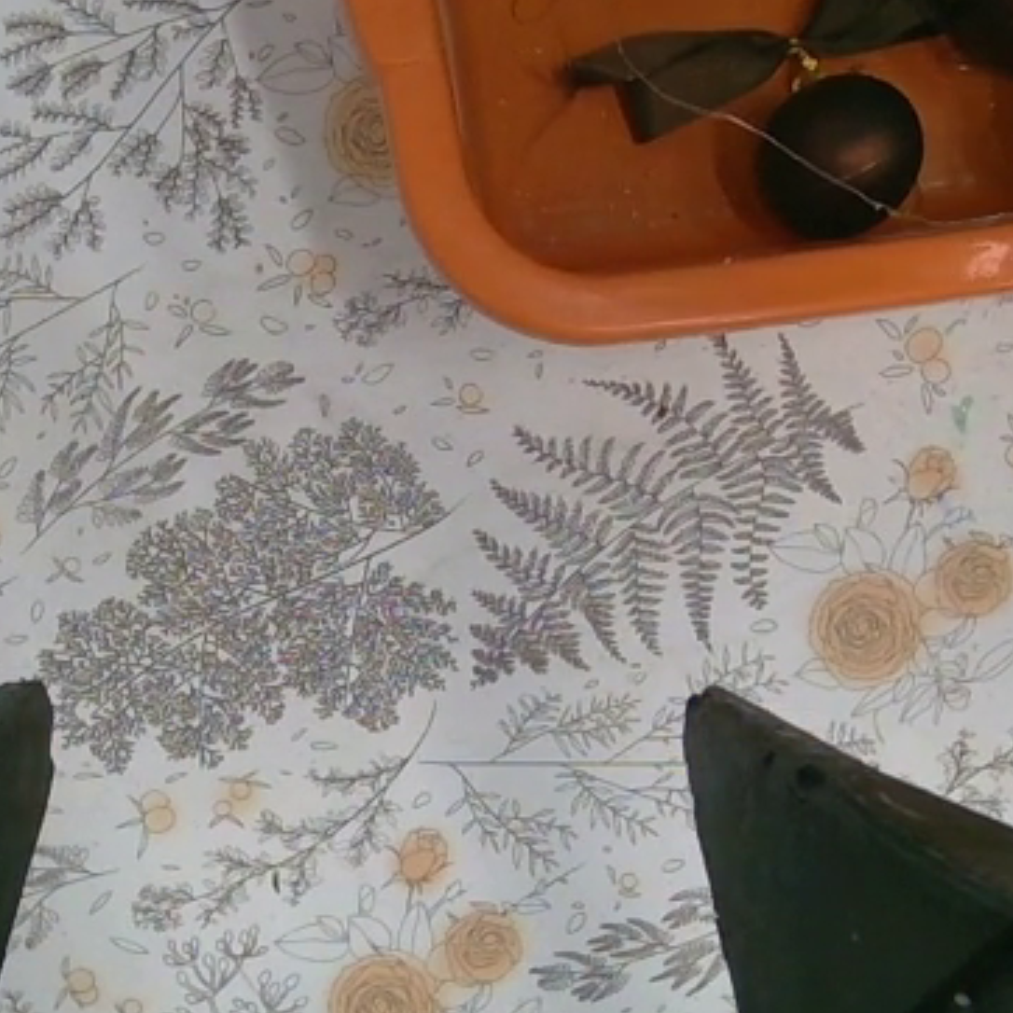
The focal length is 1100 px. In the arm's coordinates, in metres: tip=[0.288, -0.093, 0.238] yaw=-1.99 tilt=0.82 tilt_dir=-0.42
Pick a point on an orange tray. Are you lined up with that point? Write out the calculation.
Orange tray: at (591, 236)
Where the gripper would land, going straight down: (363, 588)
Gap right in the image ≈ 0.074 m
Gap up in the image ≈ 0.118 m
Image right, in the arm's axes = (cos(yaw), sin(yaw)) = (cos(-1.99), sin(-1.99)) = (-0.407, -0.913)
Image up, in the arm's axes = (-sin(yaw), cos(yaw)) = (0.913, -0.407)
Move = gap right * image right + gap up * image up = 0.074 * (-0.407, -0.913) + 0.118 * (0.913, -0.407) = (0.078, -0.116) m
Target = tip + move = (0.288, -0.093) + (0.078, -0.116) = (0.366, -0.209) m
Length of the move = sqrt(0.078^2 + (-0.116)^2) = 0.140 m
Lined up (within 0.02 m)? 0.140 >= 0.02, so no
